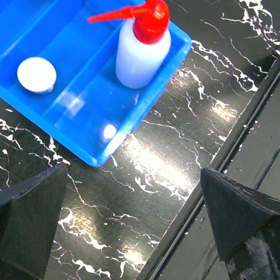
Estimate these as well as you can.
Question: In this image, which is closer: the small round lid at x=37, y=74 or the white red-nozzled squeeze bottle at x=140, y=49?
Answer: The white red-nozzled squeeze bottle.

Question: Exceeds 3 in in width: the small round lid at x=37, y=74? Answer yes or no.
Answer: no

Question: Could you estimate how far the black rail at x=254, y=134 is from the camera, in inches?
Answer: I'd say 14.7 in.

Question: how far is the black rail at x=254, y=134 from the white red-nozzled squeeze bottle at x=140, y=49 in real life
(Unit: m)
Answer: Approximately 0.244 m.

